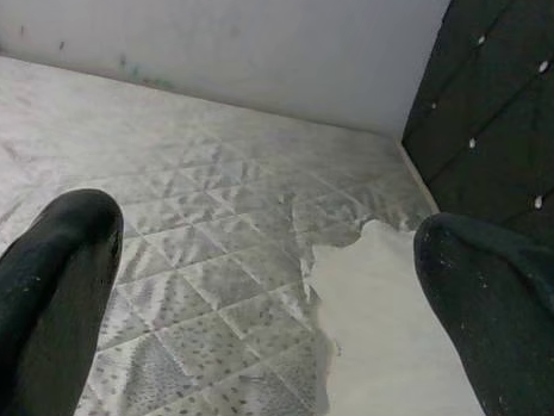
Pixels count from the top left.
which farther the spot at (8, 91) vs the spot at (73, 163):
The spot at (8, 91).
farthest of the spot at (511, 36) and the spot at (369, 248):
The spot at (511, 36).
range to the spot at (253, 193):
93.9 centimetres.
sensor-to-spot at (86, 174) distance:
86.1 centimetres.
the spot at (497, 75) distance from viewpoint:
91.4 centimetres.
